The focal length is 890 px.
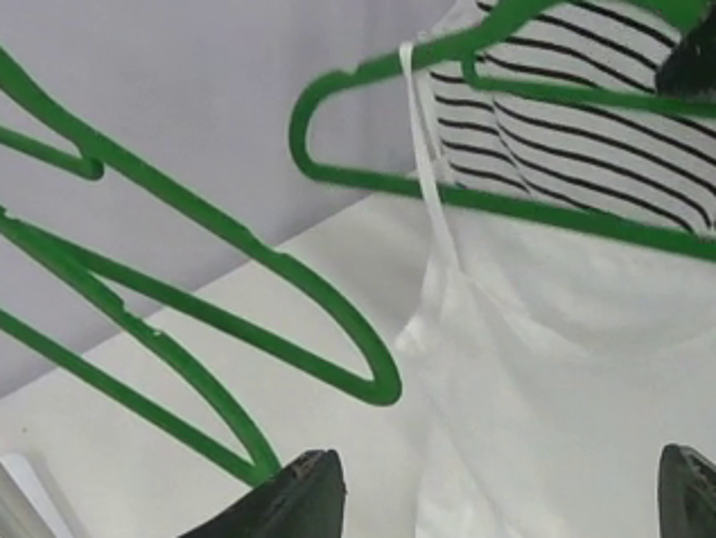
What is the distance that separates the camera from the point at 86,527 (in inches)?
28.34

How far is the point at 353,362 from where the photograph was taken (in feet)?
2.65

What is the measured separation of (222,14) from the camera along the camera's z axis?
2.534 ft

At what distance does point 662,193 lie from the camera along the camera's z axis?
589 mm

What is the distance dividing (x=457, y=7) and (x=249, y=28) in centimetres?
20.2

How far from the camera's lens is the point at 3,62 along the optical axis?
1.115 feet

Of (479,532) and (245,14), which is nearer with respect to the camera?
(479,532)

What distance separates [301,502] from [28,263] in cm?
72.0

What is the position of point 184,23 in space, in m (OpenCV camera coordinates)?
(-0.136, -0.195, 0.756)

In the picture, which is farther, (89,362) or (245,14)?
(89,362)

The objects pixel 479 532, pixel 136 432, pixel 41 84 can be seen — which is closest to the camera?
pixel 479 532

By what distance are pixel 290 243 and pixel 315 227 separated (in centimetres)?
3.2

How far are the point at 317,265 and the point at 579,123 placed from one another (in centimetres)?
35.5

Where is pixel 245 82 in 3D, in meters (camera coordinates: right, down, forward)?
(-0.096, -0.162, 0.819)

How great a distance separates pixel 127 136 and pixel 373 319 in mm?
263

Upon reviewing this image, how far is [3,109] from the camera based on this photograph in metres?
0.71

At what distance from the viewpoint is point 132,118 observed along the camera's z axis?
77.4cm

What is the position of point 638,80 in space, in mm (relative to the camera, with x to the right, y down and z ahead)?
(180, -122, 561)

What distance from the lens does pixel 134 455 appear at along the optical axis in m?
0.76

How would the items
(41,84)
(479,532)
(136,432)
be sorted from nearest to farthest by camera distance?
(479,532) → (41,84) → (136,432)

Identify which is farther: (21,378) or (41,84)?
(21,378)

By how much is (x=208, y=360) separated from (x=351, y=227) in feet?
0.69

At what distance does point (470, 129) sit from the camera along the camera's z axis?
71.5 centimetres
